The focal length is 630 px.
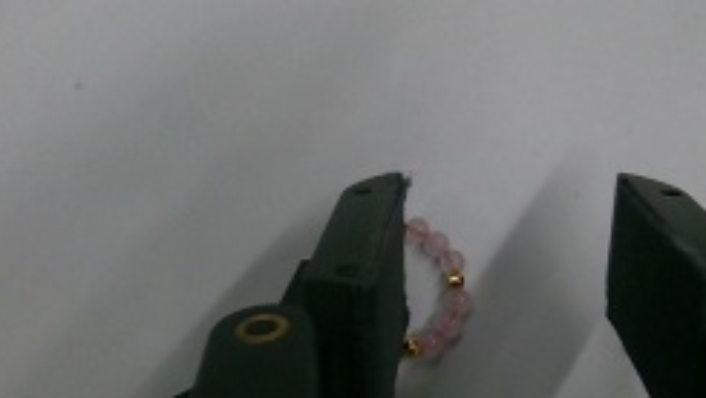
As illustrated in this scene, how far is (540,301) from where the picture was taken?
11.7cm

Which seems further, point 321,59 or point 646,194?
point 321,59

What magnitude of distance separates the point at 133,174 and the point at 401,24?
6.2 centimetres

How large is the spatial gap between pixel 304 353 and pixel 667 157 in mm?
96

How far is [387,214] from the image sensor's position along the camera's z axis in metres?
0.09

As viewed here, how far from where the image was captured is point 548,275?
119 mm

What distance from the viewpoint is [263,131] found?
0.425 ft

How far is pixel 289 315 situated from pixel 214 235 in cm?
5.5

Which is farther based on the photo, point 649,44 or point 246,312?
point 649,44

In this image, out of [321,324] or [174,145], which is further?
[174,145]

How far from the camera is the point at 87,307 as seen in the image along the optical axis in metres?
0.12

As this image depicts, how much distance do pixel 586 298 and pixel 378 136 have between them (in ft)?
0.17

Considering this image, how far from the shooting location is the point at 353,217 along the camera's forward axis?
8.6 cm

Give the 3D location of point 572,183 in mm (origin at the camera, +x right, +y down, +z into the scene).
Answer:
(45, -3, 124)

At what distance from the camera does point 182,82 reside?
0.13m

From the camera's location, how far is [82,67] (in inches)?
5.29

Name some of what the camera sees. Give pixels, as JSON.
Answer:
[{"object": "bracelet", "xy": [436, 286]}]

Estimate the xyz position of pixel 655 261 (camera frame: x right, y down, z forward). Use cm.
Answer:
(4.0, 0.8, 7.8)
